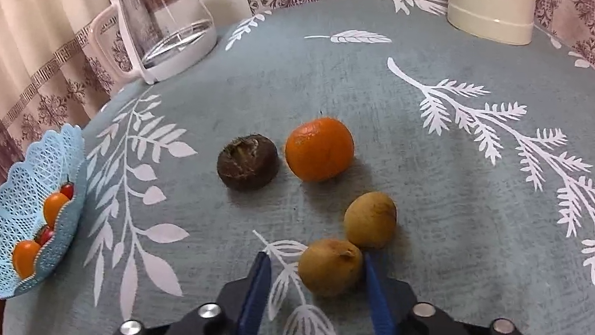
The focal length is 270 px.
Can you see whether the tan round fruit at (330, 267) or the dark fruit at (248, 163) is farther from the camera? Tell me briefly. The dark fruit, by depth.
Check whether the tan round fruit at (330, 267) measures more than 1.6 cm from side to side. yes
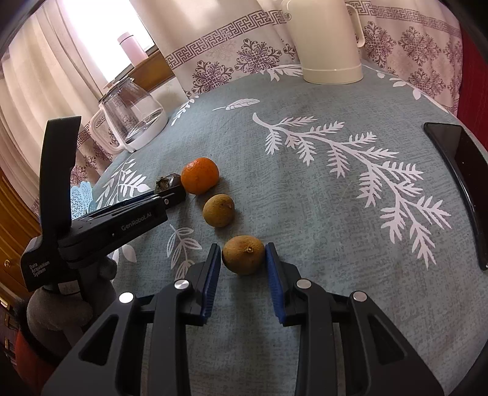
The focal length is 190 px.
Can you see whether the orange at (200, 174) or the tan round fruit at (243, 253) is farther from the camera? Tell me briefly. The orange, by depth.
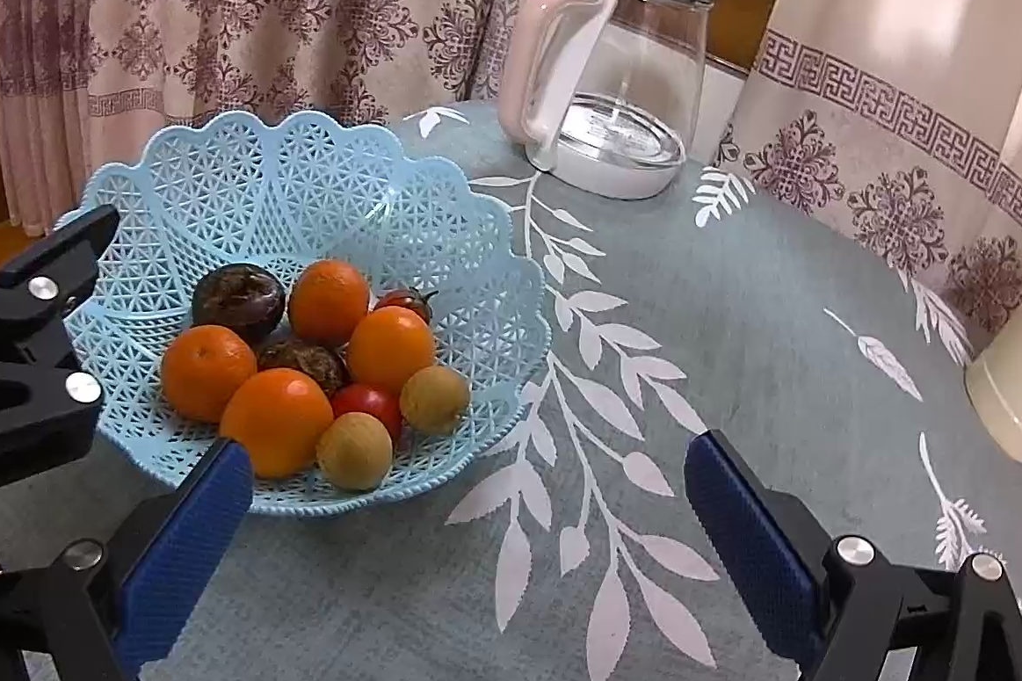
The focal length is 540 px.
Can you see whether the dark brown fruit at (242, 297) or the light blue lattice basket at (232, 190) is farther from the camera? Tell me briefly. The light blue lattice basket, by depth.
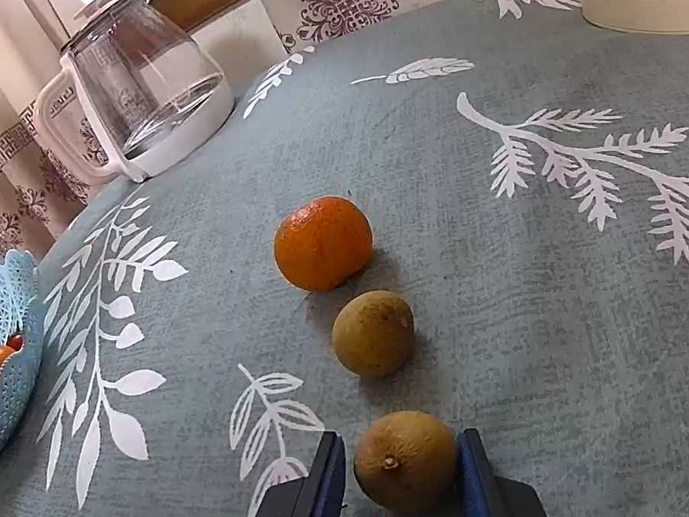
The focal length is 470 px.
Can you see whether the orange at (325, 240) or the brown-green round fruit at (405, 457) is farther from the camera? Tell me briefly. The orange, by depth.
